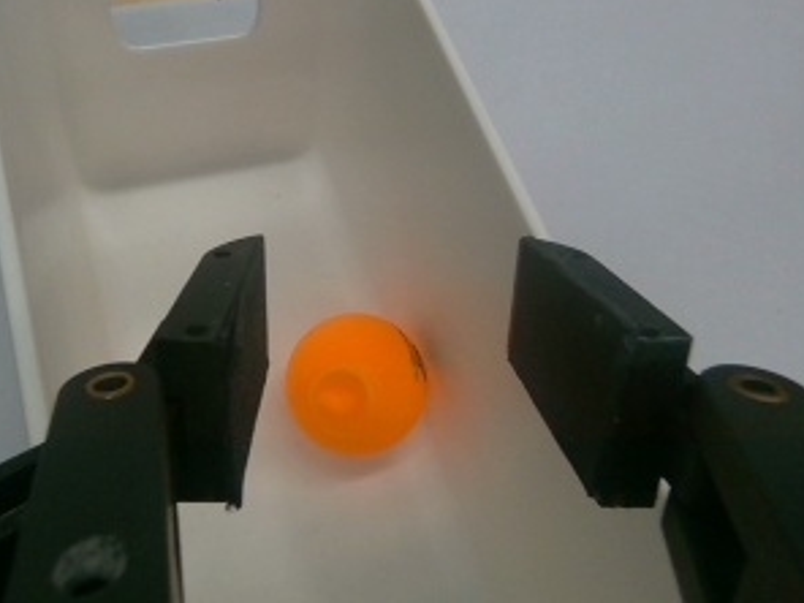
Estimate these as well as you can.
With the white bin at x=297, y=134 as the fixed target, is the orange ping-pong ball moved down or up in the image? up
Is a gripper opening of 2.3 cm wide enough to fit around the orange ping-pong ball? No.
